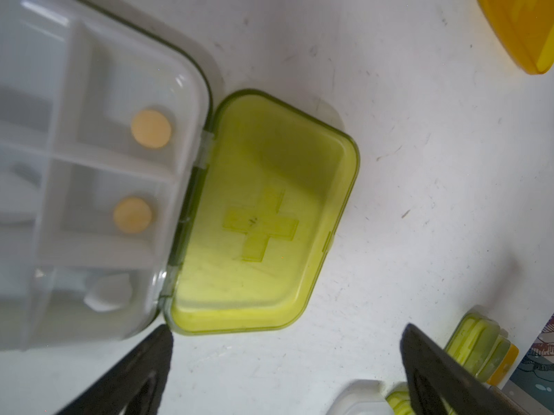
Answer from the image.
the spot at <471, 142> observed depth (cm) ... 17
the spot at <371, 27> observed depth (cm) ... 10
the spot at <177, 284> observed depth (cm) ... 10
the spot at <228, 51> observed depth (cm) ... 8
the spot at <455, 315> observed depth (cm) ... 26
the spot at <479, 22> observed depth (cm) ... 13
